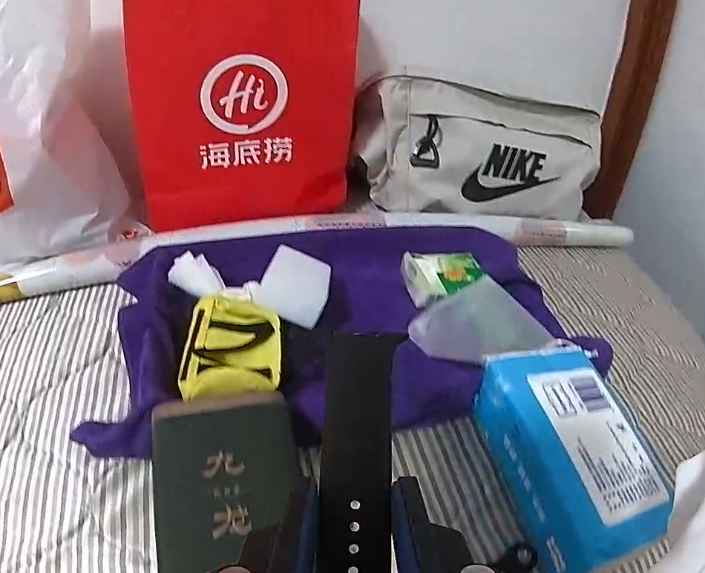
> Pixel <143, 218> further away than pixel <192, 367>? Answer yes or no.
yes
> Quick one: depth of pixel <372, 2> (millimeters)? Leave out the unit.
505
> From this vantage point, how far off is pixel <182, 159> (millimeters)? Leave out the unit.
446
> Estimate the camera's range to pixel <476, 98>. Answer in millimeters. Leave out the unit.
502
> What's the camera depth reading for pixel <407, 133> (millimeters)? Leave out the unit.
510
